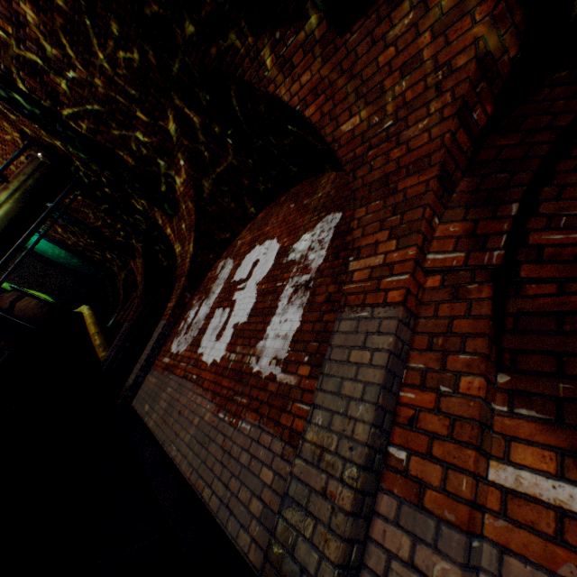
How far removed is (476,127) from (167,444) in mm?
4046

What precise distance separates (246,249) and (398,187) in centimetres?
326

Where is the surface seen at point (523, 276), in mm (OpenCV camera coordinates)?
(1144, -59, 1405)

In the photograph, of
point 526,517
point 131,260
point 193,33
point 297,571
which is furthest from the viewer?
point 131,260

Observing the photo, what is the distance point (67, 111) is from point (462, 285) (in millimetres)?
6306

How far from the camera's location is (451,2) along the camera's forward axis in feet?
5.79

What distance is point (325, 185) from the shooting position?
12.6 ft

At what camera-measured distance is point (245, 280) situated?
13.6 feet

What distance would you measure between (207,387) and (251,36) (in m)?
3.70

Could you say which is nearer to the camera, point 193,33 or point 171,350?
point 193,33

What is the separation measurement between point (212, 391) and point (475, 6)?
3650 mm

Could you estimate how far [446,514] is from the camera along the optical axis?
1.06 m

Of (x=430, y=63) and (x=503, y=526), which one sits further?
(x=430, y=63)

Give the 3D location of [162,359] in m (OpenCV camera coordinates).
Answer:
(-2.24, 1.26, 5.15)

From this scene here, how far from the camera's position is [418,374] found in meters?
1.42

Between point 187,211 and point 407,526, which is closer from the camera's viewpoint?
point 407,526

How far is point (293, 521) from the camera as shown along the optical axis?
1.40 meters

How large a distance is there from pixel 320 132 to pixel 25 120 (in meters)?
6.53

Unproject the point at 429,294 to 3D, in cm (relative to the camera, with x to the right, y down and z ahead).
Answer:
(79, 3, 161)

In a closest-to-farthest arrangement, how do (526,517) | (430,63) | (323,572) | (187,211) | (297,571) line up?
1. (526,517)
2. (323,572)
3. (297,571)
4. (430,63)
5. (187,211)

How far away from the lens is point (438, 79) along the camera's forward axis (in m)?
1.86

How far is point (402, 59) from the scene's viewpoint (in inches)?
80.4

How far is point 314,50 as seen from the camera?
256 centimetres
